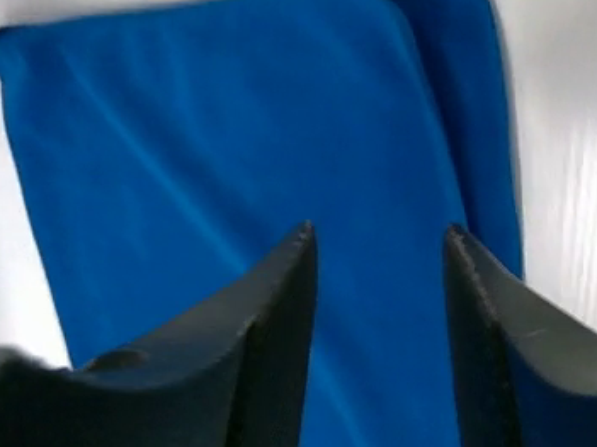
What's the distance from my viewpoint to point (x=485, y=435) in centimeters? 8.9
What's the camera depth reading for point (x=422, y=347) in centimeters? 28.8
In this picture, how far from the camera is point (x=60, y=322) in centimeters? 45.0
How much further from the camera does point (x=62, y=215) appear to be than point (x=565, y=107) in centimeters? 19.1
